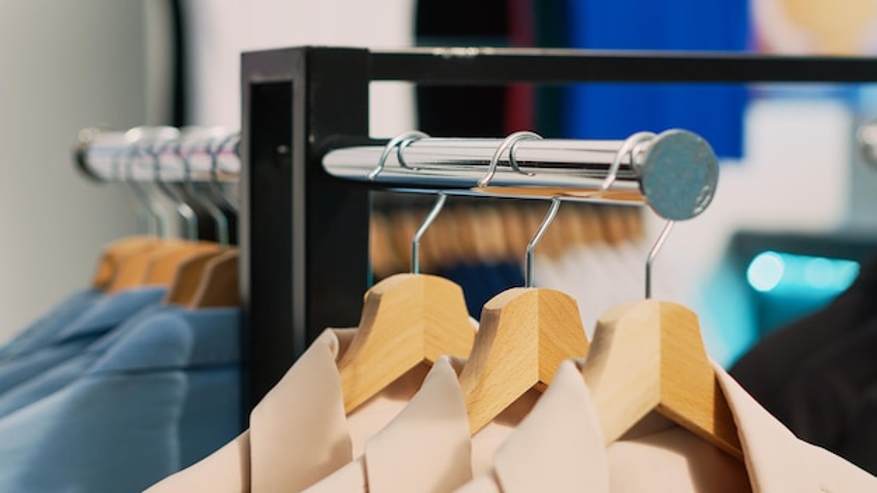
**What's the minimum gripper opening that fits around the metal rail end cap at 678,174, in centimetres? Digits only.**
3.7

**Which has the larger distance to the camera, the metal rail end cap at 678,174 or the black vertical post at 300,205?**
black vertical post

